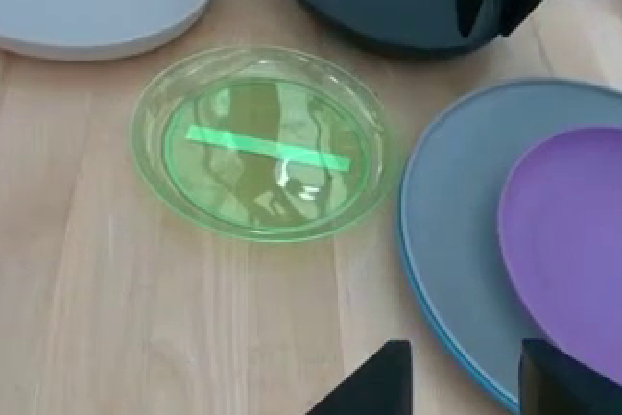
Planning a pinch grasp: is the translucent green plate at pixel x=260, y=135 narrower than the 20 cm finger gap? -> yep
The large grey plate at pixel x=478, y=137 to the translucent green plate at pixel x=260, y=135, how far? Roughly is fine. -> 14 cm
